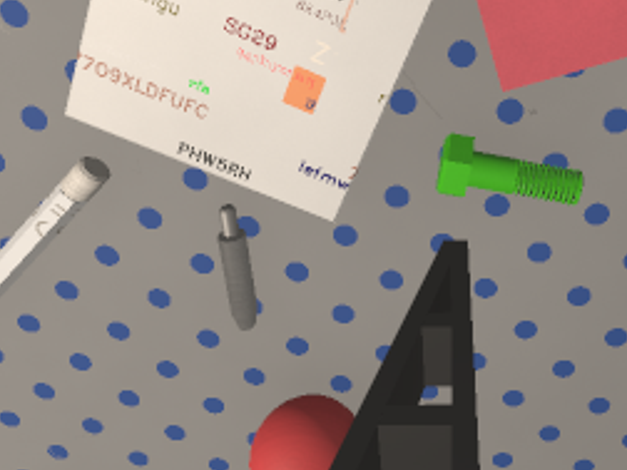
Which is the more faraway one, the plug at (237, 269) or the point at (230, 48)? Answer in JSON.
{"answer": "plug at (237, 269)"}

Compute the depth of the bolt at (503, 175) in camera coordinates. I need it in metres. Answer in JSON.
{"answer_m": 0.18}

i need the depth for the box at (242, 28)
I need it in metres. Answer in JSON.
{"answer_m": 0.17}

Check whether the distance from the camera to the pencil at (16, 257) exceeds 0.1 m. Answer in JSON.
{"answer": true}

What distance separates the ball at (297, 451) from the camera? I need it in metres. Answer in JSON.
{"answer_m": 0.23}

Is the point at (279, 336) nearer the camera than the point at (618, 319), or is it the reverse? Answer in JSON.
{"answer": "point at (618, 319)"}

Need to know if the point at (95, 55) is further from the camera than the point at (6, 389). Answer in JSON.
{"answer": false}

Give an estimate of the distance between the pencil at (16, 257) and the bolt at (503, 175). I need it in metres. Answer in JSON.
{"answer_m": 0.17}

